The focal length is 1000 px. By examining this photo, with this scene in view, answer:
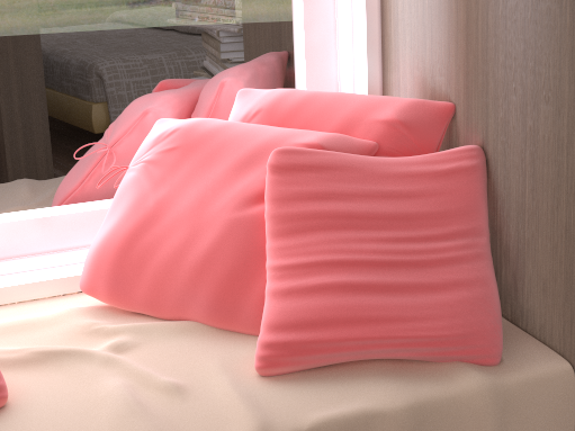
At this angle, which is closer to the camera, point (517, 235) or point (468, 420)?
point (468, 420)

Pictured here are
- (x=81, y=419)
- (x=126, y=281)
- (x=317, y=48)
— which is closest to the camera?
(x=81, y=419)

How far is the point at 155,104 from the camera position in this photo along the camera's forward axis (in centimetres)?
182

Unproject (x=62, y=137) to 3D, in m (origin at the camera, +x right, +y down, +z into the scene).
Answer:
(-0.40, -0.14, 1.77)

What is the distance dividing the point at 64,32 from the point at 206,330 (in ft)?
1.96

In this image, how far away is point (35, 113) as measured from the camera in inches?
68.8

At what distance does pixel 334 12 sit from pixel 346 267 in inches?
25.6

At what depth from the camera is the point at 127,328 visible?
1.52m

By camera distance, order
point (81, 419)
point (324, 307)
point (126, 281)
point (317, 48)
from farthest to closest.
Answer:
point (317, 48) → point (126, 281) → point (324, 307) → point (81, 419)

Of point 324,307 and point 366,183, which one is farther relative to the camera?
point 366,183

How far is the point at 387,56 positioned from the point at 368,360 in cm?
64

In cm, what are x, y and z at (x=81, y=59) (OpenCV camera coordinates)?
(-36, -27, 175)

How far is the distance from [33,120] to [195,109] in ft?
0.95

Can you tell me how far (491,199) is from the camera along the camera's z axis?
1524 millimetres

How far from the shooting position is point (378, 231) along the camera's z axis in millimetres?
1433

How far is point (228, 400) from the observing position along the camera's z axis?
1.31 meters

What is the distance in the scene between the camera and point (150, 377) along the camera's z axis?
54.0 inches

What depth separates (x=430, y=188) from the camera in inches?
57.7

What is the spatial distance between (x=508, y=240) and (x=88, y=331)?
65 centimetres

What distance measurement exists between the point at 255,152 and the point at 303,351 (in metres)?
0.37

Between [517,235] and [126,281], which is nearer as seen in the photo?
[517,235]

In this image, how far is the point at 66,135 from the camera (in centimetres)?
178

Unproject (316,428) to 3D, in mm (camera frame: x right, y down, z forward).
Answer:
(37, 262, 1252)
